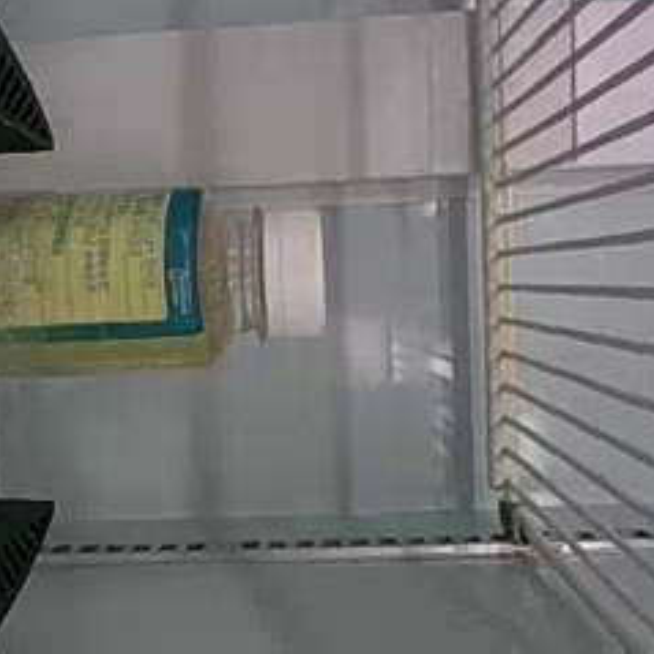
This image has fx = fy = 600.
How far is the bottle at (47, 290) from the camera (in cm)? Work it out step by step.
Physical size ≈ 5.1 cm
Edges: (44, 195), (51, 373)
Apparent size = √((51 - 44)² + (373 - 195)²) = 178 px
Distance from the camera = focal length × physical size / apparent size = 600 × 5.1 / 178 = 17.2 cm
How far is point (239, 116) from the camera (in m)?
0.317
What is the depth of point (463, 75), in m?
0.310
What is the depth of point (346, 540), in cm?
30.2
